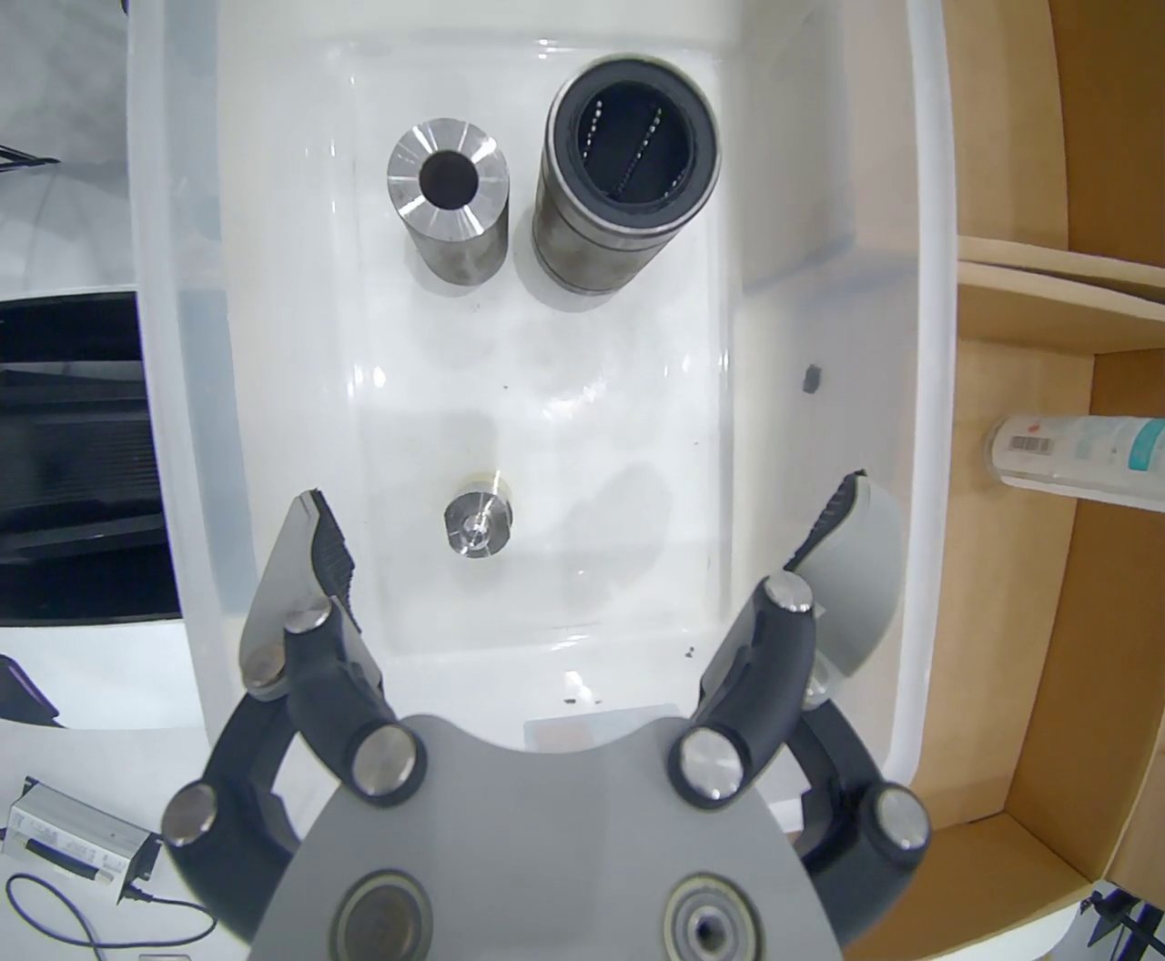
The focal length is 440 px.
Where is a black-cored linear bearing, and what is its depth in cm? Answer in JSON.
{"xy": [629, 172], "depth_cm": 15.2}
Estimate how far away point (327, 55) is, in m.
0.17
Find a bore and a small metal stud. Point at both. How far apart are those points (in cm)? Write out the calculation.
Bore: pixel (448, 198), depth ≈ 14.1 cm
Small metal stud: pixel (478, 524), depth ≈ 14.8 cm
Offset across the image ≈ 10.9 cm
Depth offset = 14.8 - 14.1 = 0.7 cm
Straight-line distance = sqrt(offset across the image^2 + depth offset^2) = sqrt(10.9^2 + 0.7^2) = 10.9 cm
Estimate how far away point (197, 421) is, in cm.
9.3
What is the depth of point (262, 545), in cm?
18.6
